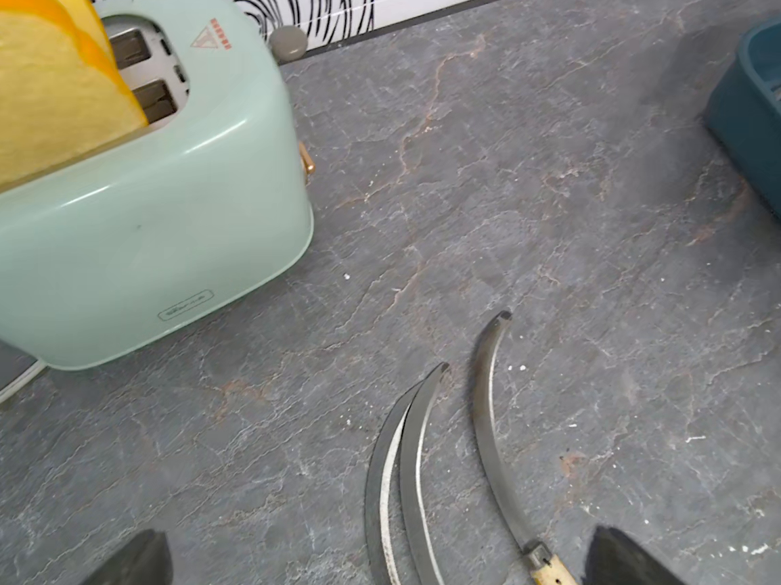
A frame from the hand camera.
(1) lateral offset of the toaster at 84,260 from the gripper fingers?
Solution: 156mm left
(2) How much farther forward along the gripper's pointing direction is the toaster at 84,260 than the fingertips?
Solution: about 162mm
